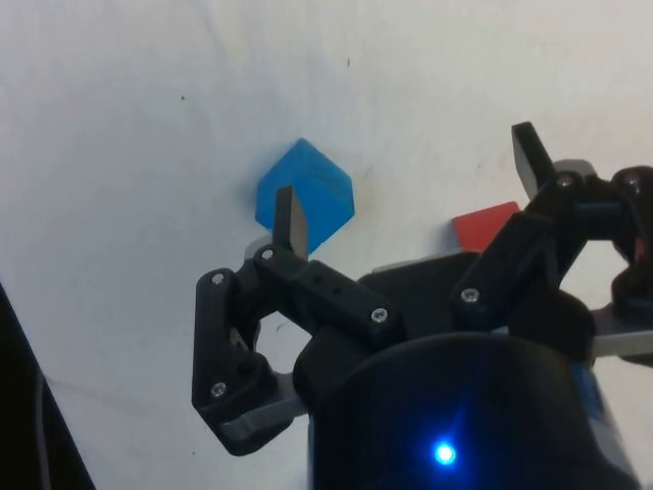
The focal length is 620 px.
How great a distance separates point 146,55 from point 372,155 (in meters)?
0.17

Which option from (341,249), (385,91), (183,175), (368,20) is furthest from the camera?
(341,249)

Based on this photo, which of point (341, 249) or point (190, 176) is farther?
point (341, 249)

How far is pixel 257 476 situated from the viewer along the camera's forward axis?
69.8 cm

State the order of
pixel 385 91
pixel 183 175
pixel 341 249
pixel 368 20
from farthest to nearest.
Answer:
1. pixel 341 249
2. pixel 183 175
3. pixel 385 91
4. pixel 368 20

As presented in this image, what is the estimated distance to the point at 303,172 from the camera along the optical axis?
40.5cm

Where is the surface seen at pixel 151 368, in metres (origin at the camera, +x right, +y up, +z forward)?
(-0.166, -0.105, 0.584)

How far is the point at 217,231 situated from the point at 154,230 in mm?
49

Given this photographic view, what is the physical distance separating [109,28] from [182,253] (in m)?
0.18

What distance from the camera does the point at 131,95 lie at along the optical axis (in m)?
0.42

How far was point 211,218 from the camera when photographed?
480 mm

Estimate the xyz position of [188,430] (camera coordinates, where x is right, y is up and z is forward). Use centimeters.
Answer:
(-14.5, -18.0, 64.5)

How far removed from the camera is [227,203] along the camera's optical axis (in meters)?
0.47

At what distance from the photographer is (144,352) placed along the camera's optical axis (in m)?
0.57

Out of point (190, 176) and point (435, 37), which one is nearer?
point (435, 37)

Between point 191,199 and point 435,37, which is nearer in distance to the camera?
point 435,37

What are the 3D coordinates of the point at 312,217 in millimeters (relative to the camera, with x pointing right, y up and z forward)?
(-11, 26, 419)

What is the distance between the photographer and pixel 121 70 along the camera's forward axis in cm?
40.7

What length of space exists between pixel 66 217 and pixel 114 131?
0.293ft

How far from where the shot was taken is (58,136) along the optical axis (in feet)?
1.43

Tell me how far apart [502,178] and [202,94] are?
0.735ft

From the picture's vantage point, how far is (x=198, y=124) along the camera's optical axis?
0.43 m

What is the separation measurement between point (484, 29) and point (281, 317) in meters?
0.28
